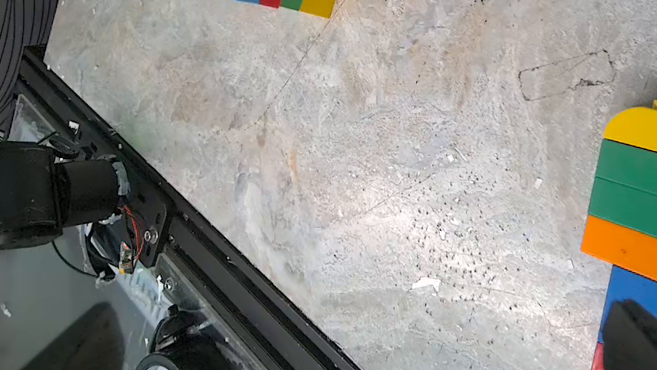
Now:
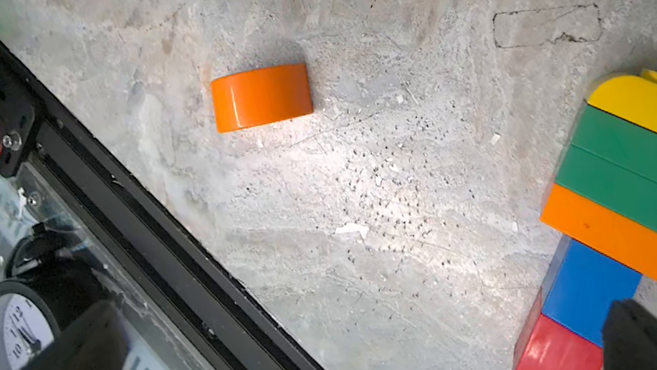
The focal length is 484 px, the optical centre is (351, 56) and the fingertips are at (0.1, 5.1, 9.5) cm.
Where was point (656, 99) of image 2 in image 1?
out of view
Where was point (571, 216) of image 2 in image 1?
[608, 244]
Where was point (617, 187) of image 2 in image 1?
[644, 211]
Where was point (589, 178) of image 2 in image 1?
[618, 206]
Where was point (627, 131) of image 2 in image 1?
[643, 157]
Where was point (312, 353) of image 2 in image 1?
out of view
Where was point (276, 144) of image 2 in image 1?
[353, 212]
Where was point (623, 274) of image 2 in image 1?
out of view
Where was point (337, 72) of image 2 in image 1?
[395, 142]
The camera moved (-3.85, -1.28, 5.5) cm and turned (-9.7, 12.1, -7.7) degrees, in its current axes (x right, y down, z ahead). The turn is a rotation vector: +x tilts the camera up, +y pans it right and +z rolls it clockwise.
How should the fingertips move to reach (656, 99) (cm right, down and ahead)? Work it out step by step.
Same point in image 1: out of view, so can't triangulate
Estimated depth ≈ 21.8 cm
Right of the camera = (x - centre x) · depth / focal length = (656 - 351) · 21.8 / 484 = 13.7 cm
Down from the camera = (y - centre y) · depth / focal length = (99 - 56) · 21.8 / 484 = 1.9 cm
Offset = (right, down, depth) - fingertips = (13.7, 1.9, 21.8) - (0.1, 5.1, 9.5) = (13.6, -3.2, 12.3) cm
Would closing now pinch that exact spot? no
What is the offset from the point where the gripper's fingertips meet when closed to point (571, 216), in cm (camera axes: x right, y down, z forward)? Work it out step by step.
Same point in image 1: (608, 244)
Lens distortion: small
With the camera's turn undone = (608, 244) rotated by (9.7, -12.1, 7.7) degrees = (461, 166)
Disparity in x = 461 - 571 = -110 px
Pixels from centre = 461 - 351 = 110 px
Depth = (focal length · move right - pixels from centre · move ahead) / disparity = (484 · (-3.85) - 110 · 5.5) / (-110) = (-1863.4 - 605) / (-110) = -2468.4 / (-110) = 22.4 cm
Right of the camera ≈ 10.2 cm
Down from the camera ≈ 6.9 cm
Offset = (right, down, depth) - fingertips = (10.2, 6.9, 22.4) - (0.1, 5.1, 9.5) = (10.1, 1.8, 12.9) cm
Would closing now pinch that exact spot? no
